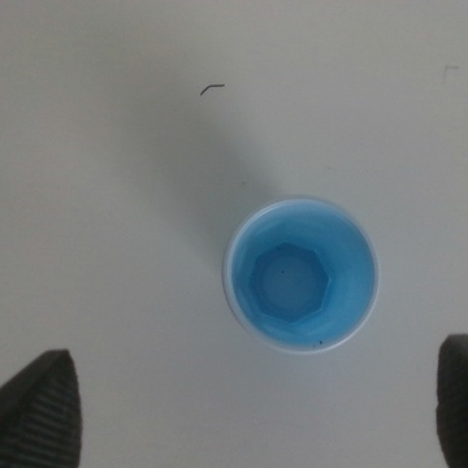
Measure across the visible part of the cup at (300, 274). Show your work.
True span ≈ 7.1 cm
Endpoints: (300, 198), (300, 352)
Apparent span = 352 - 198 = 154 px
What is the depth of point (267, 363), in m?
0.338
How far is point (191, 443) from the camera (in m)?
0.329
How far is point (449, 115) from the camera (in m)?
0.369
